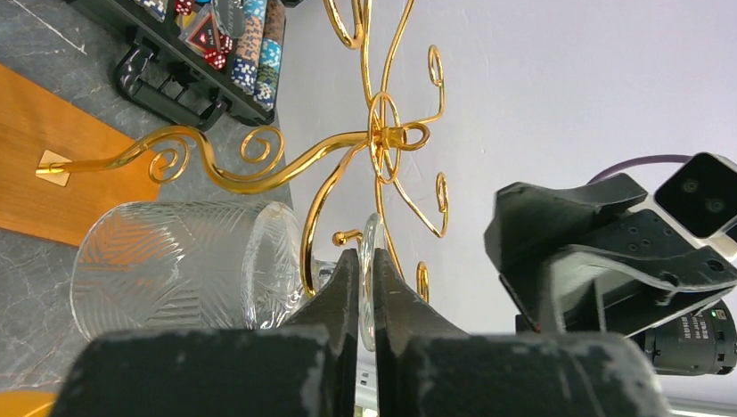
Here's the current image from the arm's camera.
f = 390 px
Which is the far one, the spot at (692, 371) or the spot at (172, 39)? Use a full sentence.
For the spot at (692, 371) versus the spot at (172, 39), the deeper object is the spot at (172, 39).
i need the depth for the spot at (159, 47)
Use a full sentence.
By my estimate, the spot at (159, 47) is 16.2 inches from the camera.
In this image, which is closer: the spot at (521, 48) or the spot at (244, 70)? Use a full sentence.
Of the spot at (521, 48) and the spot at (244, 70), the camera is closer to the spot at (244, 70).
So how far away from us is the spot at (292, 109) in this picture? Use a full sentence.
The depth of the spot at (292, 109) is 29.8 inches.
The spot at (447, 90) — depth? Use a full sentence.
The distance from the camera to the spot at (447, 90) is 26.1 inches.
